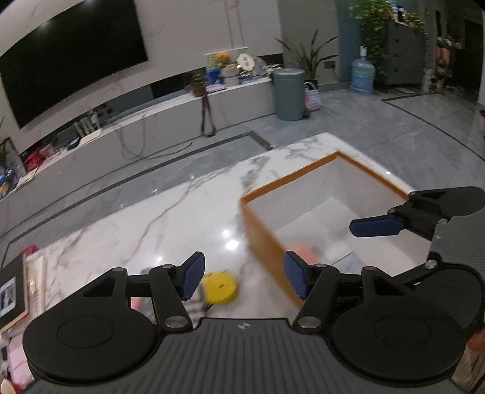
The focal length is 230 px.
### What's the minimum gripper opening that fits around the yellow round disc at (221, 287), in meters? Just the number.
0.053

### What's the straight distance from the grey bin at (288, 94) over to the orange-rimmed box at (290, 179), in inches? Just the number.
58.3

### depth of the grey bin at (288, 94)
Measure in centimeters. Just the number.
158.2

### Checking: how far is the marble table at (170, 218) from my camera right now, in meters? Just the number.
0.491

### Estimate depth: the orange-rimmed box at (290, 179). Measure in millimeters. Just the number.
364

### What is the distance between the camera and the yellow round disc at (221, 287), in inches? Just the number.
13.1

